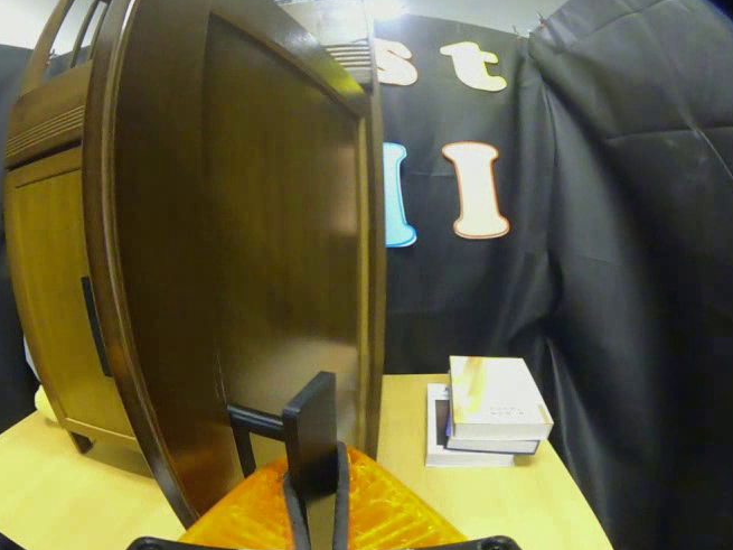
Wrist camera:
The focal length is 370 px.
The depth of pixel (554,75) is 0.834 meters.
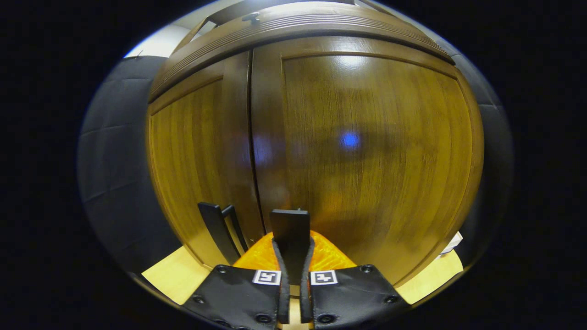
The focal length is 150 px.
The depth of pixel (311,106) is 0.107 meters.
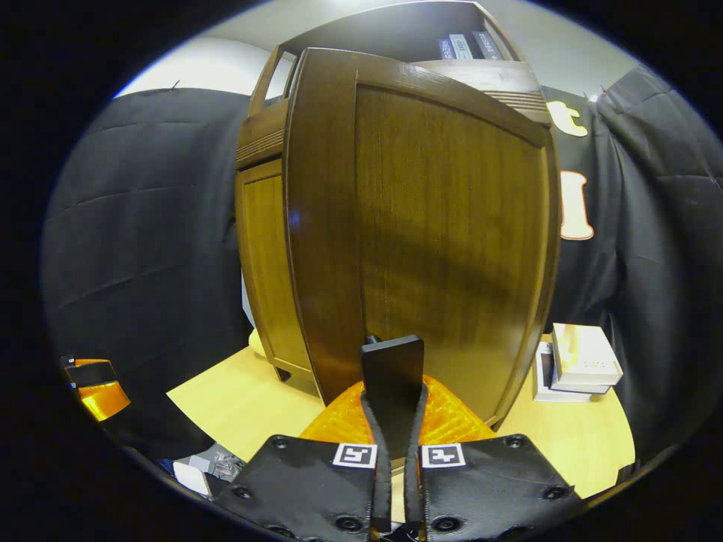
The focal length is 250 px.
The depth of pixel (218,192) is 0.952 meters.
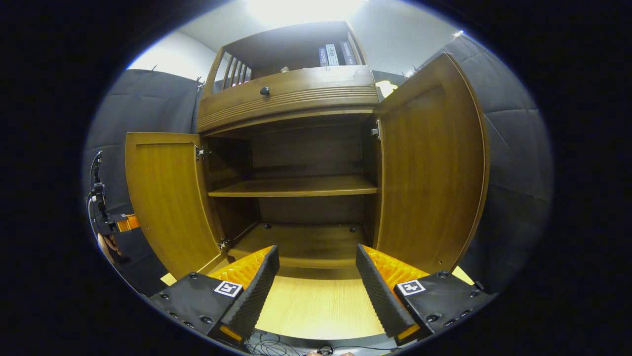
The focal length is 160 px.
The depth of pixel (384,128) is 0.297 meters.
